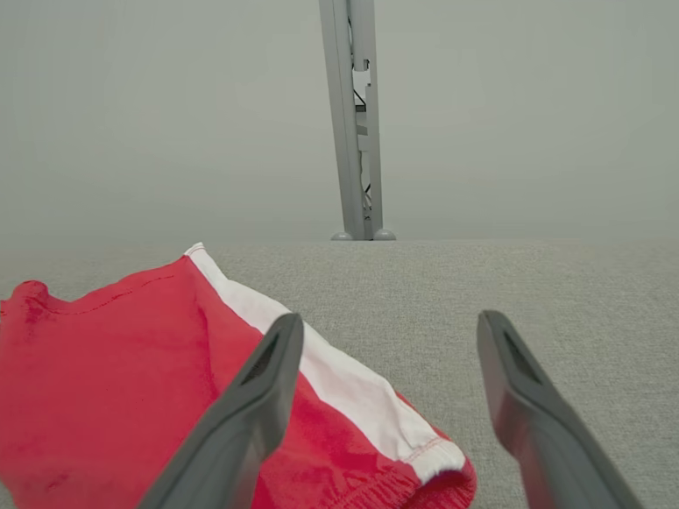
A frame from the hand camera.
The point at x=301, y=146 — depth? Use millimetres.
687 millimetres
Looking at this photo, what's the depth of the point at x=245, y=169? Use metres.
0.714 metres
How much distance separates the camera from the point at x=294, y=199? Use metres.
0.728 metres
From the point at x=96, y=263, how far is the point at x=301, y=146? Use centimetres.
35.1 centimetres
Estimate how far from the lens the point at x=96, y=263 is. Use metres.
0.437 metres
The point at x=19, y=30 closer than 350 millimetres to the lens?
no
